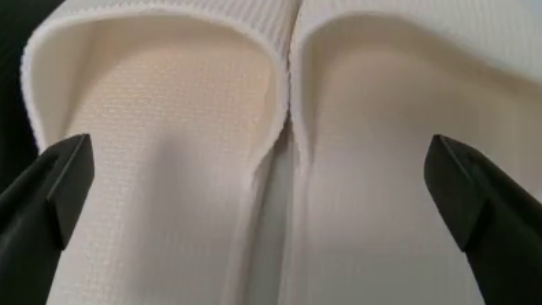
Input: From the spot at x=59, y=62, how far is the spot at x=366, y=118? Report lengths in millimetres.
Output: 127 mm.
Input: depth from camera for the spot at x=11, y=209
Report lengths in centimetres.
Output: 8.4 cm.
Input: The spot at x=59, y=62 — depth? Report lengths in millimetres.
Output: 167 mm.
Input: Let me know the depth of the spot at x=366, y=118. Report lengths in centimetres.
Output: 19.6 cm.
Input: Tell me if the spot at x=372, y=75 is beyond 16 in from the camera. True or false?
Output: False.
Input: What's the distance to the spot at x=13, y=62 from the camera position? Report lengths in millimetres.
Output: 161 mm.
